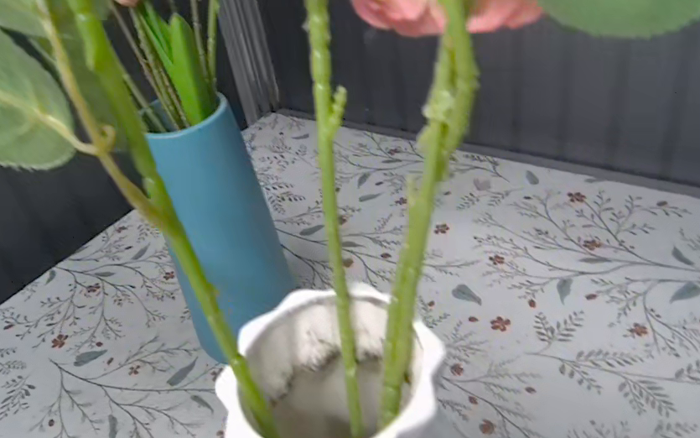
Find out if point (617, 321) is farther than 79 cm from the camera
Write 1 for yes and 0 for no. 0
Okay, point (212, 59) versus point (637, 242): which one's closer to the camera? point (212, 59)
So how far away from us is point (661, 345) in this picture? approximately 44.8 cm
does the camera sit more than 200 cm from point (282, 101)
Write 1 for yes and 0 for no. 0
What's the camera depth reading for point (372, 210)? approximately 65.5 cm
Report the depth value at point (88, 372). approximately 52.5 cm
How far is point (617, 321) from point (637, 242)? approximately 10.5 cm
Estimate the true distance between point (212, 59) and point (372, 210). approximately 29.5 cm
